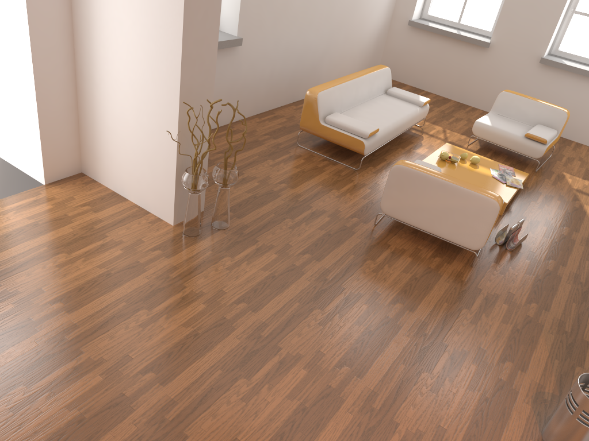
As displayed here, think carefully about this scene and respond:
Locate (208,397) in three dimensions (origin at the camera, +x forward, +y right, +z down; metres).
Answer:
(2.74, -0.46, 0.95)

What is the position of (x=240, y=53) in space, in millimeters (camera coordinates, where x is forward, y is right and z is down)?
(5590, -589, -1838)

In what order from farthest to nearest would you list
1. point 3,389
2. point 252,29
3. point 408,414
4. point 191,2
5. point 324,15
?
point 324,15
point 252,29
point 191,2
point 408,414
point 3,389

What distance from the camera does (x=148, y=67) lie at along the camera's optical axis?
3.54 metres

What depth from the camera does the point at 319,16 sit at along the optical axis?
6592mm

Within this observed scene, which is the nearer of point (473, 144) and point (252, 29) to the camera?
point (252, 29)

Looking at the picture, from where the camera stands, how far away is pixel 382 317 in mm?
3515

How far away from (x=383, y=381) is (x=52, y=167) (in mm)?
3120

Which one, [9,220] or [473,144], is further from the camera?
[473,144]

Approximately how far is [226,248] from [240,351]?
104cm

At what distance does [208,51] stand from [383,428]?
2.64m

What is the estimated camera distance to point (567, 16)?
289 inches

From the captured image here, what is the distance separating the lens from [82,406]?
2565 mm

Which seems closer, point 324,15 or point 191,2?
point 191,2

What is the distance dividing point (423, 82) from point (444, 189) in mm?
5034

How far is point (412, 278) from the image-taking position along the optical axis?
13.0 ft

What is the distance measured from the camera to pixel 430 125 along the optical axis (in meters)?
7.10

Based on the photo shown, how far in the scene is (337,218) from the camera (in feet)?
14.9

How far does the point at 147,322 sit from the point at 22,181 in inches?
103

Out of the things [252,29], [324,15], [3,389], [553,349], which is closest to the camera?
[3,389]

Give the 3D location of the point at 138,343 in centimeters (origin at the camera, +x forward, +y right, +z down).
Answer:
(297, -91, 72)

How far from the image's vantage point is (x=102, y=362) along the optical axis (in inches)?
111

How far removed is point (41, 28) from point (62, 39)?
183 mm
